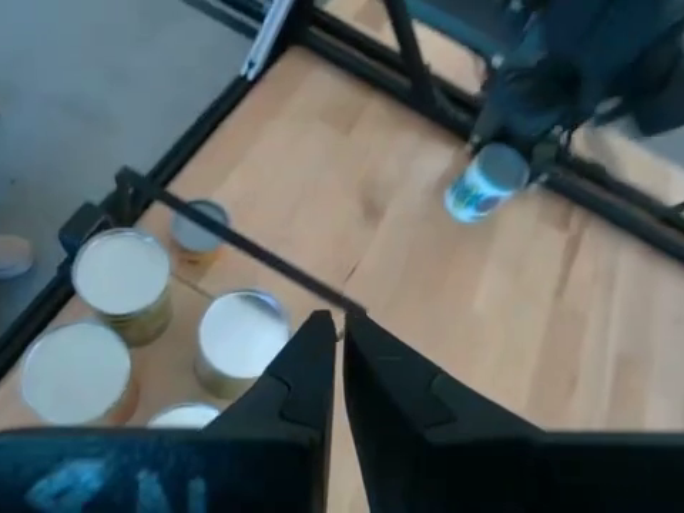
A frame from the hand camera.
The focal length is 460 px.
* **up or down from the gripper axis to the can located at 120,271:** Down.
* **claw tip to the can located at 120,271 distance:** 10.3 inches.
